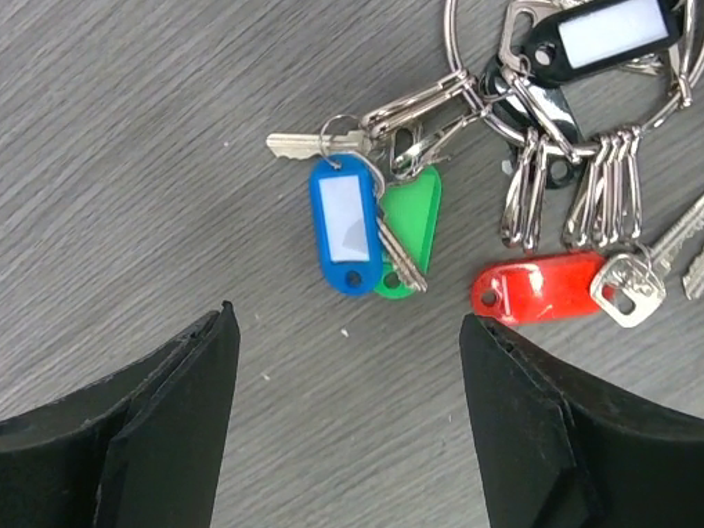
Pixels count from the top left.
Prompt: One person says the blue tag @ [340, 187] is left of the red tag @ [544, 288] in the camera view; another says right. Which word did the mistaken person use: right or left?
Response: Right.

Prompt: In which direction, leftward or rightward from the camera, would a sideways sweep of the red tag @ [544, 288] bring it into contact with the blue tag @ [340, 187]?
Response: Leftward.

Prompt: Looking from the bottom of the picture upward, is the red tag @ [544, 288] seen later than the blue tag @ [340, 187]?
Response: No.

